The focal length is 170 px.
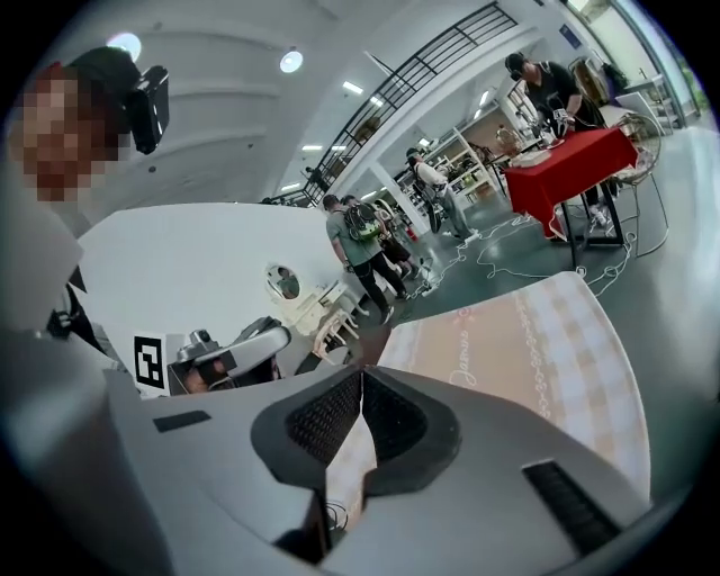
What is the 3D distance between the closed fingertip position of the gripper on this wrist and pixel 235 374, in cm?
12.8

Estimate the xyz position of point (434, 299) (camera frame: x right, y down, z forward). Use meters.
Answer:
(0.802, 0.194, 1.791)

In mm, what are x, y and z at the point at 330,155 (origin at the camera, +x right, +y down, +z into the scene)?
(-1034, -4084, 4700)

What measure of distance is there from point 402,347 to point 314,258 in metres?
2.67

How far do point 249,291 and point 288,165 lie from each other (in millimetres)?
6177

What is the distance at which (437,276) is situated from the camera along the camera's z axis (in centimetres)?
216.4

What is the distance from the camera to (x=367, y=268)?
2.02 m

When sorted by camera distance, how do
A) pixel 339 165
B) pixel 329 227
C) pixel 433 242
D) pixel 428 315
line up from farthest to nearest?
pixel 339 165, pixel 433 242, pixel 329 227, pixel 428 315

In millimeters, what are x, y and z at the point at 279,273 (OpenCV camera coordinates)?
(-1248, -127, 2417)

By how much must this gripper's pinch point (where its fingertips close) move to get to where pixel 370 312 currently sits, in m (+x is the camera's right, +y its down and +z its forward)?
(0.143, 0.429, 2.602)

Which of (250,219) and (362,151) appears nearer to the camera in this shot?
(250,219)

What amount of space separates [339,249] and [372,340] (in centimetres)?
119.5

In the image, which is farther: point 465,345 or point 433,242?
point 433,242

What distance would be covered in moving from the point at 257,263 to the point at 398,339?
2.38 m

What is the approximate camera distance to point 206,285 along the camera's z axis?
1.67 metres

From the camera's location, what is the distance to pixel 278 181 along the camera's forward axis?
6.21 meters

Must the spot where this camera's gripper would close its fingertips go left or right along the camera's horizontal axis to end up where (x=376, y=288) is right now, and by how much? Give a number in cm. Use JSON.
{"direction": "right", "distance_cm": 17.9}

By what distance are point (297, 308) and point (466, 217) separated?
3700 millimetres

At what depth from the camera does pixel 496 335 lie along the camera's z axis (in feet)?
1.09

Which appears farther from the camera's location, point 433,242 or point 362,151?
point 362,151

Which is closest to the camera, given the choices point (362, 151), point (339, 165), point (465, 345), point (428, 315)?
point (465, 345)

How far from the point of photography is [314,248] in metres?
3.02

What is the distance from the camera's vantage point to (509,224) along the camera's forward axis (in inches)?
69.70

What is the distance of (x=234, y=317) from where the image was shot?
178.8 cm

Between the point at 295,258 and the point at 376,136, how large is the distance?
3.54m

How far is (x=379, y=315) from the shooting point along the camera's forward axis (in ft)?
7.94

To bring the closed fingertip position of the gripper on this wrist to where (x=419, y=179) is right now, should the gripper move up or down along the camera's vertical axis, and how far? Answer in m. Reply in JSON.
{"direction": "up", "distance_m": 1.463}
